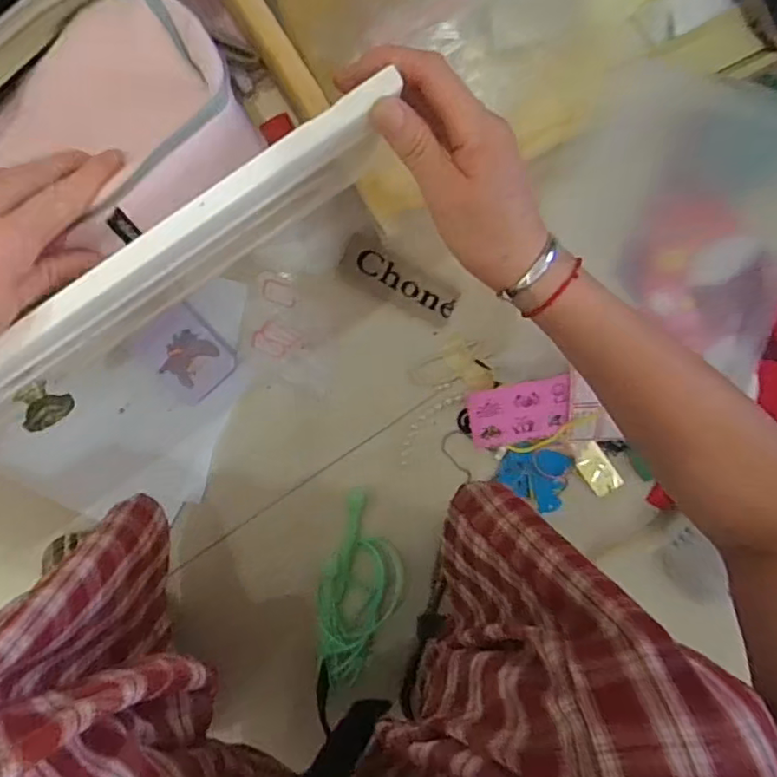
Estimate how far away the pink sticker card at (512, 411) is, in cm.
59.7
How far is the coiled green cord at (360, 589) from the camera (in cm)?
60.6
